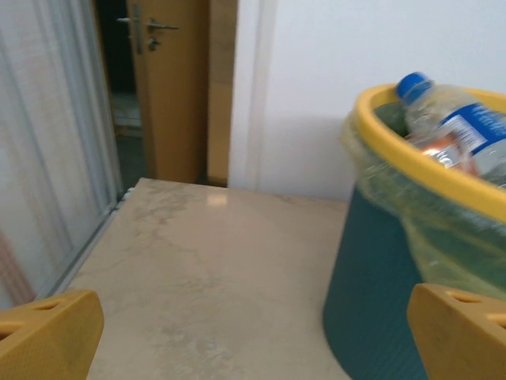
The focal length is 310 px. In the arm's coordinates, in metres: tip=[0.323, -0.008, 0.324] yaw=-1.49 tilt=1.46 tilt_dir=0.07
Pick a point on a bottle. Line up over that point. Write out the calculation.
Bottle: pixel (439, 110)
Going straight down, the gripper lands: below the image
Offset right in the image ~ 0.166 m
Offset up in the image ~ 0.204 m
Image right, in the arm's axes = (cos(yaw), sin(yaw)) = (cos(-1.49), sin(-1.49)) = (0.081, -0.997)
Image up, in the arm's axes = (-sin(yaw), cos(yaw)) = (0.997, 0.081)
Move = offset right * image right + offset up * image up = 0.166 * (0.081, -0.997) + 0.204 * (0.997, 0.081) = (0.217, -0.149) m
New position = tip + move = (0.323, -0.008) + (0.217, -0.149) = (0.540, -0.157) m
Distance to move = sqrt(0.217**2 + (-0.149)**2) = 0.263 m
Already lined up (within 0.02 m)? 0.263 >= 0.02, so no
